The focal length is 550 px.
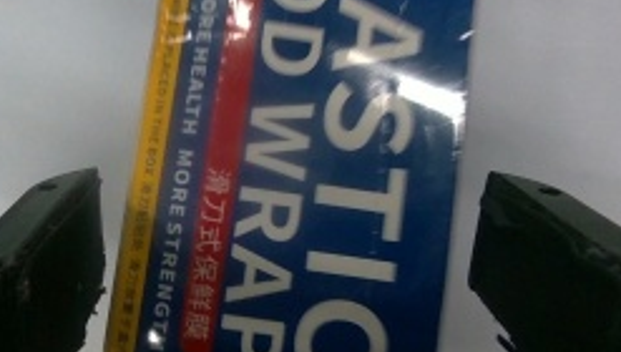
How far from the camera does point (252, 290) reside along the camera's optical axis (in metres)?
0.087

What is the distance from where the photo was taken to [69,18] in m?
0.139

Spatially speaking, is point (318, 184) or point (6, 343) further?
point (318, 184)

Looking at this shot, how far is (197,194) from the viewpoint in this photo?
8.8cm

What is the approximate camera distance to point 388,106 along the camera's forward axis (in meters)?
0.093

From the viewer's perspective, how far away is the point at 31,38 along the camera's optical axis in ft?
0.451

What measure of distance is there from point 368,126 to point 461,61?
19 mm

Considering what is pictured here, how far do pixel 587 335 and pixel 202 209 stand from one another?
5.6 centimetres

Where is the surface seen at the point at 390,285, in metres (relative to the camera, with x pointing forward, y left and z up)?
(0.090, -0.012, -0.017)

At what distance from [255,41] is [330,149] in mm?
22

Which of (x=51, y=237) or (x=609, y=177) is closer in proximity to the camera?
(x=51, y=237)

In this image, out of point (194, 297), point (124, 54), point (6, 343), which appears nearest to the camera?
point (6, 343)

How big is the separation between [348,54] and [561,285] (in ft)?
0.154

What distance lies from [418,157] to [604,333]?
0.117 ft

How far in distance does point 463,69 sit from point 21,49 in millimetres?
112

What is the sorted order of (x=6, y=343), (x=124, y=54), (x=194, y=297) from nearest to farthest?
(x=6, y=343), (x=194, y=297), (x=124, y=54)

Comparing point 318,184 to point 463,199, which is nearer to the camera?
point 318,184

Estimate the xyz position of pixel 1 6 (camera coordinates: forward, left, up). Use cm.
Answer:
(13.7, 8.3, 4.6)

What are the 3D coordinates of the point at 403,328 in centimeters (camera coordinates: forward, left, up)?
(8.9, -1.4, -2.4)

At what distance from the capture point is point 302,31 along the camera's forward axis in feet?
0.303

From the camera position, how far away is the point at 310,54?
0.092 meters

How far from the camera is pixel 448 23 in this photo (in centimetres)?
9.6

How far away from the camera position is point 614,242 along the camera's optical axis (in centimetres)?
7.6
